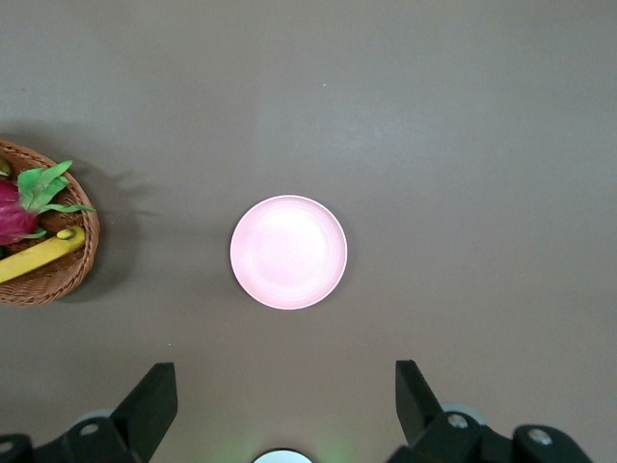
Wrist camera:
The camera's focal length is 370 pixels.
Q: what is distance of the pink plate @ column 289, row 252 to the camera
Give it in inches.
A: around 25.4in
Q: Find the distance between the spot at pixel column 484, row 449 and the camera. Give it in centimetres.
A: around 9.7cm
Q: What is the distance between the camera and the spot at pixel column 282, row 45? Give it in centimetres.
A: around 60.5cm
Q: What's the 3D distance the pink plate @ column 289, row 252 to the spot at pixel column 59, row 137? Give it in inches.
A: around 16.8in
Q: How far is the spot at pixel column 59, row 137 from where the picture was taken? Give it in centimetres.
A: around 61.2cm
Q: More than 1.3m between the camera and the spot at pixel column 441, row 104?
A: no
